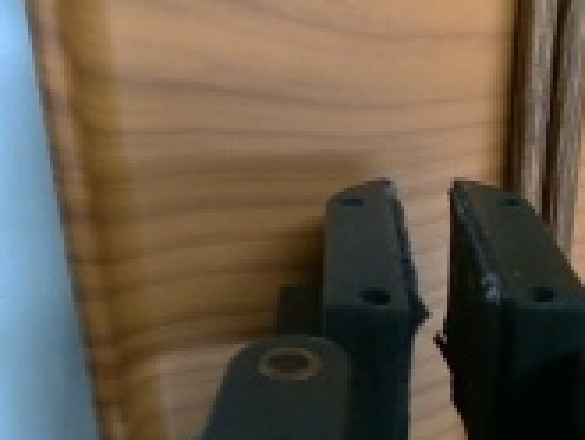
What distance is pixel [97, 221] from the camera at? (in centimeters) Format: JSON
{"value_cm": 9.7}
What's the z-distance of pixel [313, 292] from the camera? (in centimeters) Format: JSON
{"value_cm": 9.4}
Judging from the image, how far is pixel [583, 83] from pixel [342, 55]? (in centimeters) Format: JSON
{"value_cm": 4.3}
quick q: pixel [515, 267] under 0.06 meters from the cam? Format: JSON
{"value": false}
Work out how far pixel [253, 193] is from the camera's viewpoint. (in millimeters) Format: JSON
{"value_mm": 104}
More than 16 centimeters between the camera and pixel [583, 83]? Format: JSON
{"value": false}
